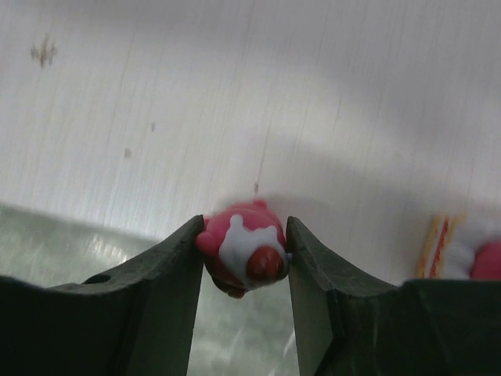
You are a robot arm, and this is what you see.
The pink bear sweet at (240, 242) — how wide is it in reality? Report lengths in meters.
0.03 m.
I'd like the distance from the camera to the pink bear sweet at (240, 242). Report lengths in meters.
0.12 m.
